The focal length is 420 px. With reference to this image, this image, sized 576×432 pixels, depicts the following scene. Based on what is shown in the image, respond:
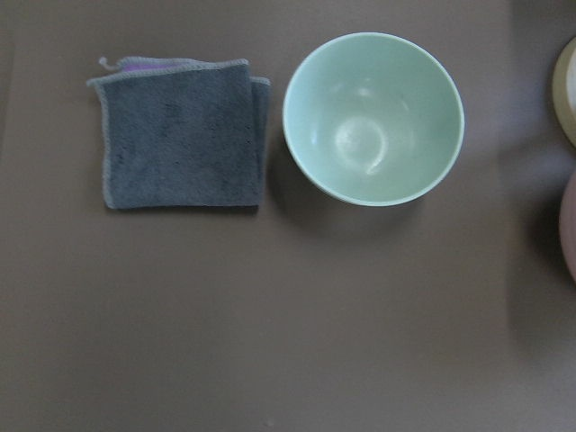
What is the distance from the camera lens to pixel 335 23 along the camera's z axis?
14.95 inches

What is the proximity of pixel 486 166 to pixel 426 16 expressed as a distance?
150 mm

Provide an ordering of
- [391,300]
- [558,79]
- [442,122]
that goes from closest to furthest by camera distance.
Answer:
[442,122]
[391,300]
[558,79]

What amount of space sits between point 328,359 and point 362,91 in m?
0.22

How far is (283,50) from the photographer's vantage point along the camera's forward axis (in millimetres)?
372

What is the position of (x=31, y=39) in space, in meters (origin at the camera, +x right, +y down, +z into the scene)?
(-0.223, -0.152, 0.359)

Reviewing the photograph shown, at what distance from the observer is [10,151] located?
34.2 centimetres

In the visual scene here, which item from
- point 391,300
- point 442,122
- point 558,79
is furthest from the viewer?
point 558,79

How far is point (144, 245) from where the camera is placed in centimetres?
33.7

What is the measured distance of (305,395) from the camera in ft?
1.07

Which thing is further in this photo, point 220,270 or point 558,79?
point 558,79

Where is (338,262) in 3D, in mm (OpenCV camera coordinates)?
(41, 40, 345)

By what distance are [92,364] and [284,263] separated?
0.549 ft

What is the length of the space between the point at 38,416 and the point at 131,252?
138 millimetres

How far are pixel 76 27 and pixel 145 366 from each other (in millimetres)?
295

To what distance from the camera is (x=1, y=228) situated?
13.06 inches

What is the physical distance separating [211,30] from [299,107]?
0.12m

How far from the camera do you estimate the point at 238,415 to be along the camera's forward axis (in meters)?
0.32

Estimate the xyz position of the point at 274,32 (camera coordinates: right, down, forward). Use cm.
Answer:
(-1.4, -16.4, 37.4)

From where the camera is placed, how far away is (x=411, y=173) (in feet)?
1.09

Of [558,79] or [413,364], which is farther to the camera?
[558,79]

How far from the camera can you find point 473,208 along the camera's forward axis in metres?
0.36
